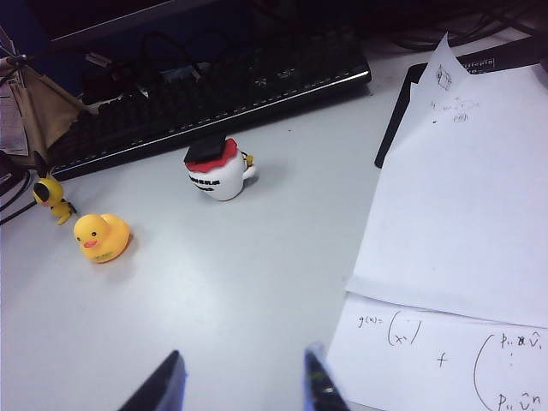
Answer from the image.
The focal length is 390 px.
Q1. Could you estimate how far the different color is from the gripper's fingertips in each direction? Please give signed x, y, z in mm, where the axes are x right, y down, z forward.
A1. -48, -68, 250

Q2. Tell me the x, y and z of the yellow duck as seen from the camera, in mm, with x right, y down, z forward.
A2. -156, 29, 344

